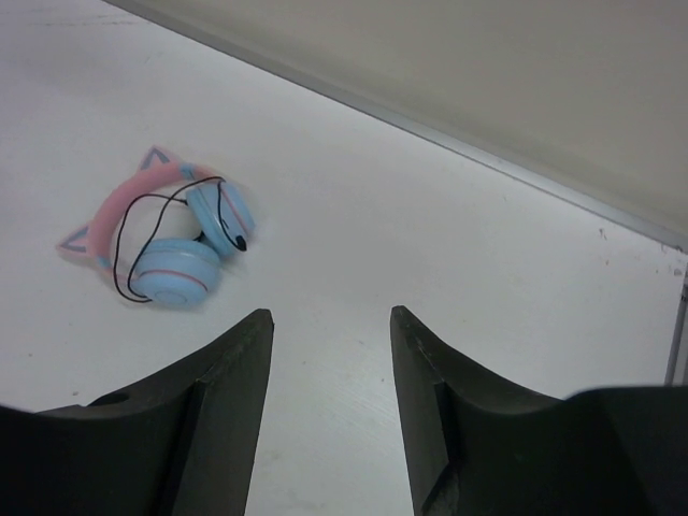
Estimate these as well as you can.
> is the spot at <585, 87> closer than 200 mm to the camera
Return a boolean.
False
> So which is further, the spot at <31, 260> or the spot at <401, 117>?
spot at <401, 117>
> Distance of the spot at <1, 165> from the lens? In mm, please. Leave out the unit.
547
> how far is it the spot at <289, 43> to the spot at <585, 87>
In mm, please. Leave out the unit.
400
